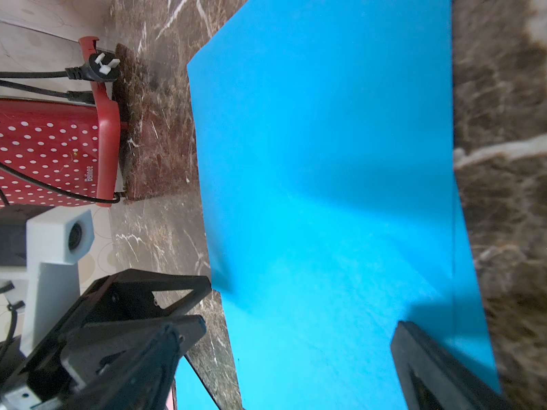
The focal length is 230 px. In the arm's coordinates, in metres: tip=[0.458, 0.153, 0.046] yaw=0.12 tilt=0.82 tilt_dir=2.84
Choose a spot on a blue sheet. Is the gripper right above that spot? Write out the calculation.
Blue sheet: pixel (338, 246)
Where the gripper would land: (332, 301)
Error right in the image ~ 0.002 m
Error up in the image ~ 0.029 m
Image right, in the arm's axes = (cos(yaw), sin(yaw)) = (cos(0.12), sin(0.12)) = (0.993, 0.120)
Image up, in the arm's axes = (-sin(yaw), cos(yaw)) = (-0.120, 0.993)
Move = error right * image right + error up * image up = 0.002 * (0.993, 0.120) + 0.029 * (-0.120, 0.993) = (-0.001, 0.029) m
Goal = tip + move = (0.458, 0.153) + (-0.001, 0.029) = (0.457, 0.182) m
Length of the move = sqrt((-0.001)**2 + 0.029**2) = 0.029 m
Lined up (within 0.02 m)? 0.029 >= 0.02, so no
